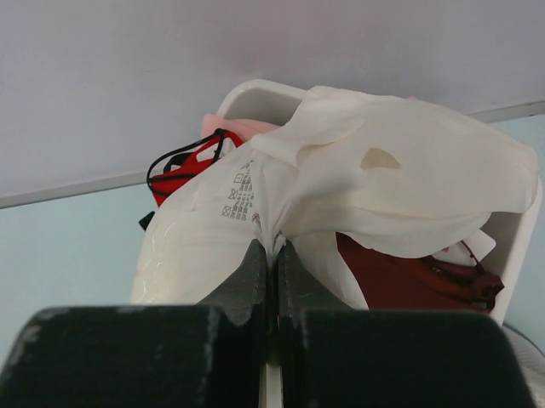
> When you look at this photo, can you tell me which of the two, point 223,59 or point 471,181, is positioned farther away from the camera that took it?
Point 223,59 is deeper.
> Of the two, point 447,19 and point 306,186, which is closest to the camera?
I'd say point 306,186.
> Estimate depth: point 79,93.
Roughly 37.7 cm.
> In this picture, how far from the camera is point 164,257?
Maybe 16.2 cm.
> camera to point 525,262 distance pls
About 43.8 cm.
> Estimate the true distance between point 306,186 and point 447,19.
It comes to 27.8 cm.
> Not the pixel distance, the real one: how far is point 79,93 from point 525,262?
Approximately 60.9 cm.
